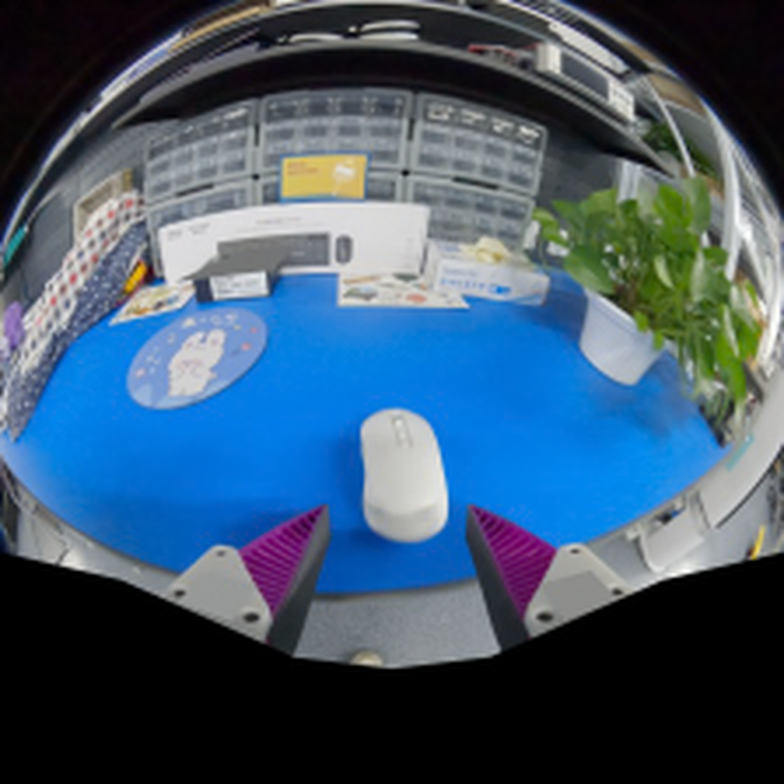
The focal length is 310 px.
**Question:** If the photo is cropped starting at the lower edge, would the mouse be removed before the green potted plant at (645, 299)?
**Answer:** Yes.

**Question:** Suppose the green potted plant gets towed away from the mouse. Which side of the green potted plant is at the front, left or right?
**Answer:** Right.

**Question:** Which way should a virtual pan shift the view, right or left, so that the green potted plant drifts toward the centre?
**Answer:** Right.

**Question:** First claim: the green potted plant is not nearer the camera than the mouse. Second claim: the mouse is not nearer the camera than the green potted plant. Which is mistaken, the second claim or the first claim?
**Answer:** The second claim.

